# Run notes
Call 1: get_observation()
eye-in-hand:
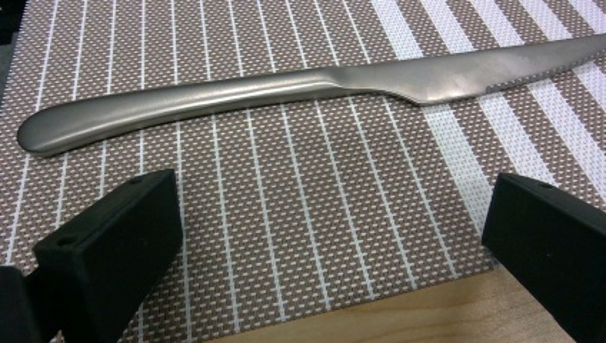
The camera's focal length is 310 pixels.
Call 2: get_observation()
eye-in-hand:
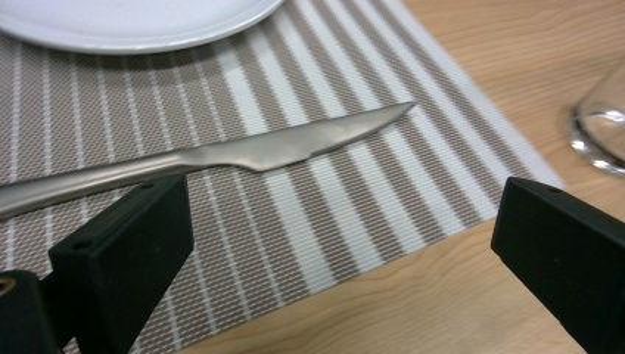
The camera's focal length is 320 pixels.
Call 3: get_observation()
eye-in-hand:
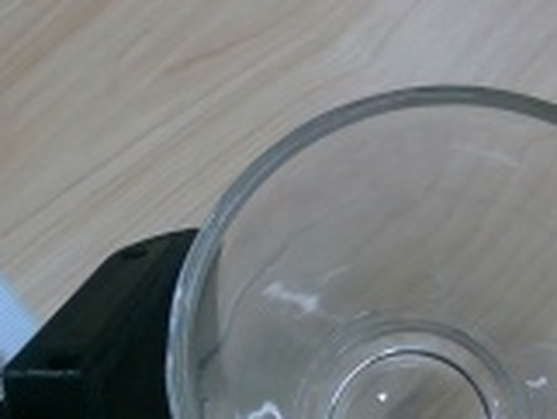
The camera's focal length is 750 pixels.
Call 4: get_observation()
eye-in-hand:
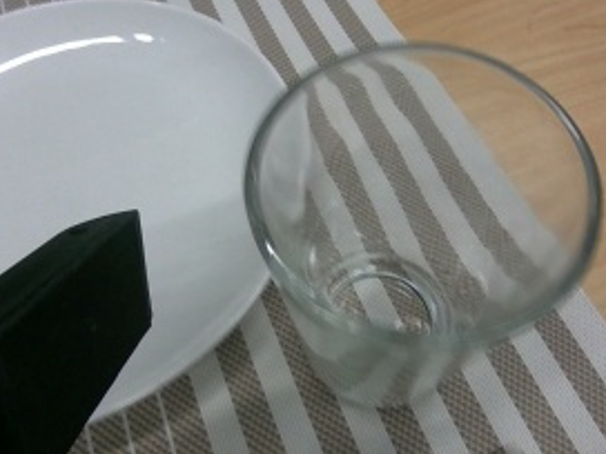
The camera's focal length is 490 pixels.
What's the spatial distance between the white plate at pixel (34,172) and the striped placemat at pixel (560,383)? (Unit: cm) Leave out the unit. 23.0
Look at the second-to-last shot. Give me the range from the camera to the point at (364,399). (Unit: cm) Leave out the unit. 18.5
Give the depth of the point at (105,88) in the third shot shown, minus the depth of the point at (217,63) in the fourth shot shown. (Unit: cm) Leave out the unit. 4.2
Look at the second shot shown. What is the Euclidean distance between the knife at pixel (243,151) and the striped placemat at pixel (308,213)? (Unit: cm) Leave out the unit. 4.3
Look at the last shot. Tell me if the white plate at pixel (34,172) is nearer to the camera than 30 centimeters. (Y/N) Y
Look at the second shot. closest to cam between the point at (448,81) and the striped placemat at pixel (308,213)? striped placemat at pixel (308,213)
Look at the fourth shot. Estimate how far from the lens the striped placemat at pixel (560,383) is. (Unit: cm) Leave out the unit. 17.0
